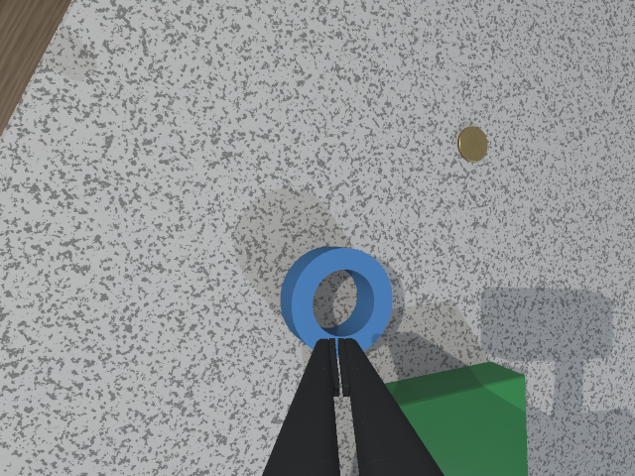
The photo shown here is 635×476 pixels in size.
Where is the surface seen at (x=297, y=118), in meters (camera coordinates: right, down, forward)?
(-0.010, -0.059, 0.216)

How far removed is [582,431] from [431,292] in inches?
6.19

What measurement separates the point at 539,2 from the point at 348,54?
137mm

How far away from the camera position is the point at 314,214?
0.723ft

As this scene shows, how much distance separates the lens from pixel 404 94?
23.7 cm

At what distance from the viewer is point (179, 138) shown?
19.7 centimetres

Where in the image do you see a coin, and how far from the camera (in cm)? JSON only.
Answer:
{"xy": [472, 144], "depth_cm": 25.1}

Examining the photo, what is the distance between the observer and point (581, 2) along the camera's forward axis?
28.1 cm

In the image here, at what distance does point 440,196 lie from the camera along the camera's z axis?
24.7 centimetres

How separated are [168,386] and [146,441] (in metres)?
0.026

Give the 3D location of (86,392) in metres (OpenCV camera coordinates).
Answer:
(-0.098, 0.066, 0.186)

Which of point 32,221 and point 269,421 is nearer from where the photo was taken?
point 32,221

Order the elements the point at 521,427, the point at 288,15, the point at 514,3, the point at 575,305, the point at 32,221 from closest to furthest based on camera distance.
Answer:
the point at 32,221, the point at 288,15, the point at 521,427, the point at 514,3, the point at 575,305

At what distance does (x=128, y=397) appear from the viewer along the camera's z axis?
192mm

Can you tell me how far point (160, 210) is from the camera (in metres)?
0.195

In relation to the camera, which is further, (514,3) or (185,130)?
(514,3)

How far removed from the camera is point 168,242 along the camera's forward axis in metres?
0.196

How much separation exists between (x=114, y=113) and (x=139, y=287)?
0.076m
